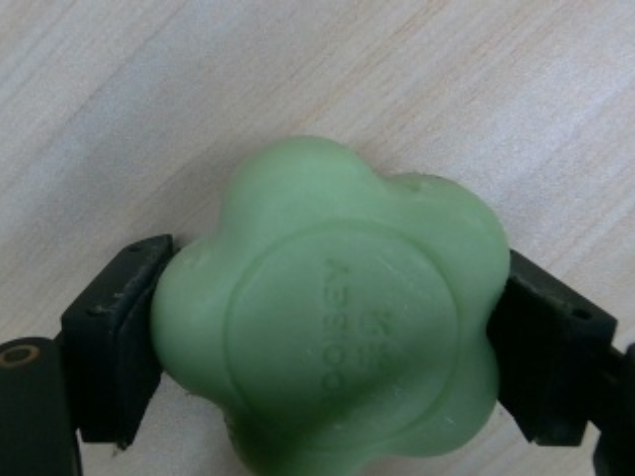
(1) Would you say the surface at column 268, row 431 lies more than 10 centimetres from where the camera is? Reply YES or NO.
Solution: NO
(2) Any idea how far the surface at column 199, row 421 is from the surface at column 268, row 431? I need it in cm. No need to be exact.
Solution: I get 4 centimetres.
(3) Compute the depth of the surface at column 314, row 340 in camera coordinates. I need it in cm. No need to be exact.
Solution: Maybe 7 centimetres.
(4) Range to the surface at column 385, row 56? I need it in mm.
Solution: 99 millimetres from the camera.
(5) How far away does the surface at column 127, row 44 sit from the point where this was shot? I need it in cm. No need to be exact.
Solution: Maybe 9 centimetres.
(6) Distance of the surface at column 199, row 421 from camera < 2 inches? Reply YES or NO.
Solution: NO
